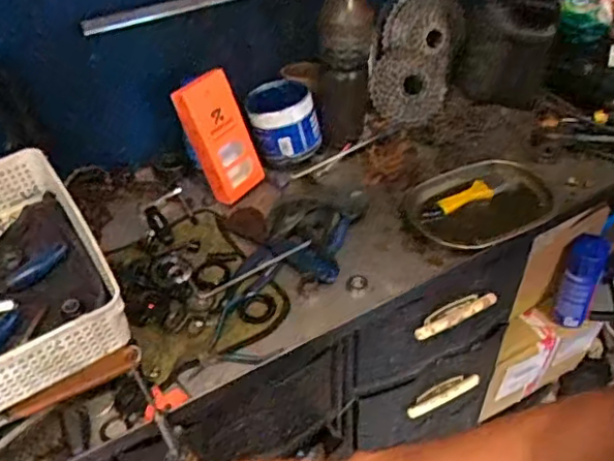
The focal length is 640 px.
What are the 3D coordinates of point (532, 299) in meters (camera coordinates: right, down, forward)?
(0.432, 0.132, 1.224)

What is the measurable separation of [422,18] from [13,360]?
806mm

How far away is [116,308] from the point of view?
682 millimetres

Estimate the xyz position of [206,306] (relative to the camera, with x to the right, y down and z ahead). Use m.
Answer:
(-0.128, 0.096, 0.808)

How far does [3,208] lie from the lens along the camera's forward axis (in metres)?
0.879

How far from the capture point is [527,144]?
99.0 centimetres

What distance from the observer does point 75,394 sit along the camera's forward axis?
2.290ft

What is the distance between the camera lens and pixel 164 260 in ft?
2.816

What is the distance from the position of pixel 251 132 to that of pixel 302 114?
0.081 metres

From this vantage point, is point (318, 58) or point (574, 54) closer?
point (318, 58)

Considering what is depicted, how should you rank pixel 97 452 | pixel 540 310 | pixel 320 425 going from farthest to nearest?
pixel 540 310, pixel 320 425, pixel 97 452

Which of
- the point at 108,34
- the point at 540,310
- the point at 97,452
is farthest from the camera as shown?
the point at 540,310

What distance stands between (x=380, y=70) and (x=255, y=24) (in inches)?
9.10

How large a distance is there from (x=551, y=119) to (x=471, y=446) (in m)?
0.687

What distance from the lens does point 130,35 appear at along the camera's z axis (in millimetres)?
870

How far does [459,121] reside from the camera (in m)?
1.067

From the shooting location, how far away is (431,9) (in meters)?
1.064

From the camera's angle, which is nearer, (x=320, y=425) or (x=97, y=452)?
(x=97, y=452)

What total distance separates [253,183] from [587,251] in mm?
643

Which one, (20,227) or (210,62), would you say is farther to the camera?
(210,62)

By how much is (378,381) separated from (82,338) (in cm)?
47.5

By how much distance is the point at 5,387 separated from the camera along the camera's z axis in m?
0.655

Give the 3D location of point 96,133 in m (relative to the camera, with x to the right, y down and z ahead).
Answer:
(-0.309, -0.142, 0.929)
